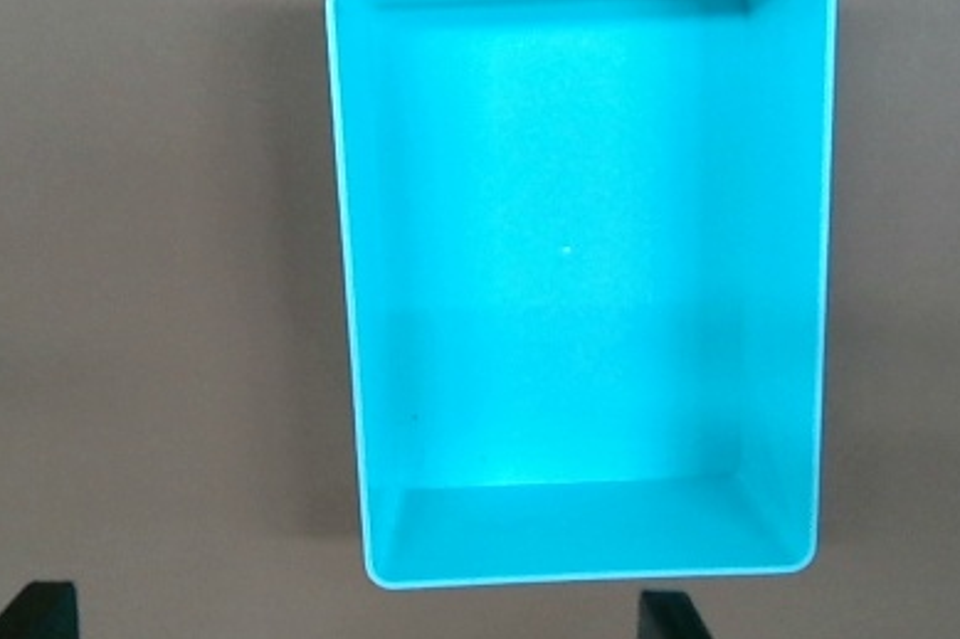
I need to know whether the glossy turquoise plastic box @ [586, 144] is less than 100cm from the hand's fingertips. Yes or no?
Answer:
Yes.
